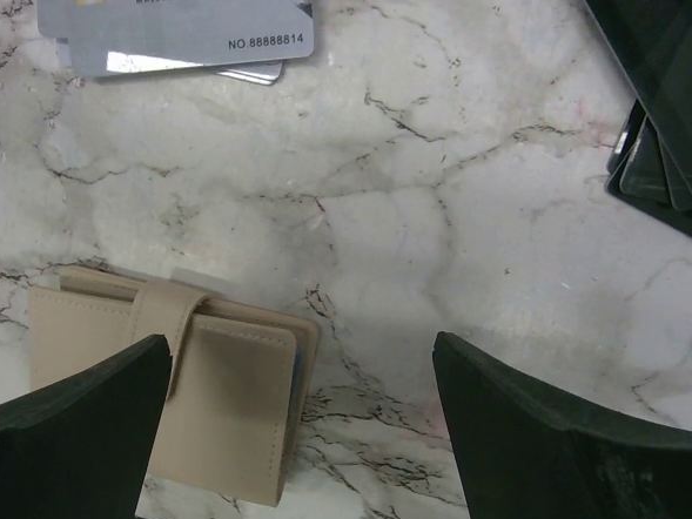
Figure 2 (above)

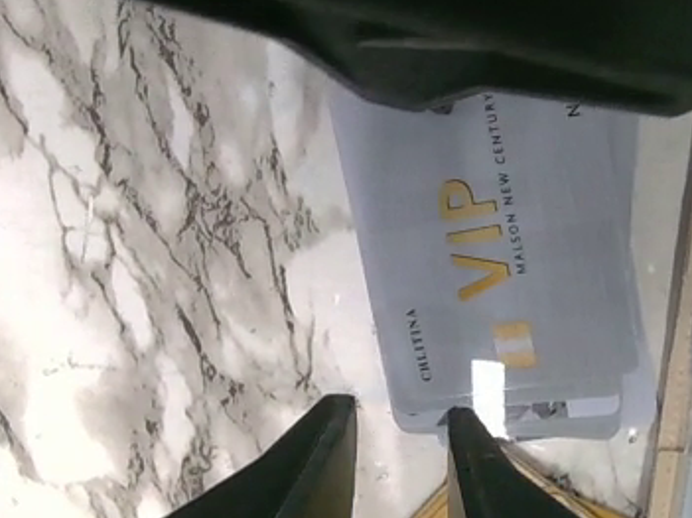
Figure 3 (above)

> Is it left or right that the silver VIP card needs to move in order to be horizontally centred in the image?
left
